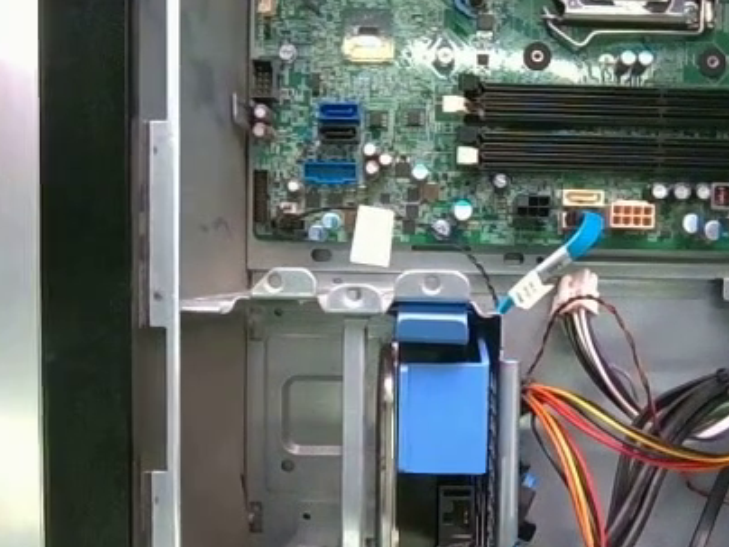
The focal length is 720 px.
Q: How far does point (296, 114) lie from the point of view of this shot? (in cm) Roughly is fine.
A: 31 centimetres
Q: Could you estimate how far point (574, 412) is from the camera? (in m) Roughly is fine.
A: 0.25 metres
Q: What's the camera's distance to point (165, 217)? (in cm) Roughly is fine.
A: 16 centimetres
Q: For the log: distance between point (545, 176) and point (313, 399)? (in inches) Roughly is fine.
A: 6 inches
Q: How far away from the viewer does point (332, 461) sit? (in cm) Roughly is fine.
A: 33 centimetres
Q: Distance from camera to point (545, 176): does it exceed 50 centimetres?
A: No
